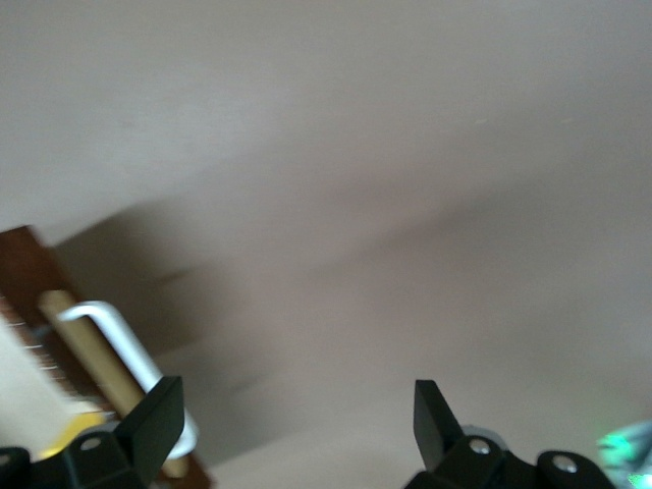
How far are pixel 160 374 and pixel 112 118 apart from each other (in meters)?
0.31

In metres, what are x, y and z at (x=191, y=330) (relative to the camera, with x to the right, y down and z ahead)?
(-0.170, 0.104, 0.486)

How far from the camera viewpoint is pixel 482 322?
0.49 meters

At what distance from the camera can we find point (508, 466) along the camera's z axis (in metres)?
0.10

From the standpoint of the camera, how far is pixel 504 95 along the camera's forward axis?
418 millimetres

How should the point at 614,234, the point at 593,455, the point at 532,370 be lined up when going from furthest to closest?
1. the point at 593,455
2. the point at 532,370
3. the point at 614,234

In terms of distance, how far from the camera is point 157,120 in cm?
41.8

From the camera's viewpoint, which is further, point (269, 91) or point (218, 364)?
point (218, 364)

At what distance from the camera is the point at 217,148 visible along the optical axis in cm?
42.8

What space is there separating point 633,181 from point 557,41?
0.18 m

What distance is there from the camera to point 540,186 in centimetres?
44.5

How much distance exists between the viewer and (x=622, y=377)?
517 millimetres

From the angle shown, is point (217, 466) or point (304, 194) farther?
point (217, 466)

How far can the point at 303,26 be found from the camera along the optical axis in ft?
1.30

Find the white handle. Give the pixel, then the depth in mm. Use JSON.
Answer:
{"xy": [117, 347], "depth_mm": 349}

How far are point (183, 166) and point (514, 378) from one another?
488 mm

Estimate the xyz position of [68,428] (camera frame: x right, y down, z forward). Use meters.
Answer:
(-0.244, 0.172, 0.367)

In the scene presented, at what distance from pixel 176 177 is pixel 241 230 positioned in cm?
9.2
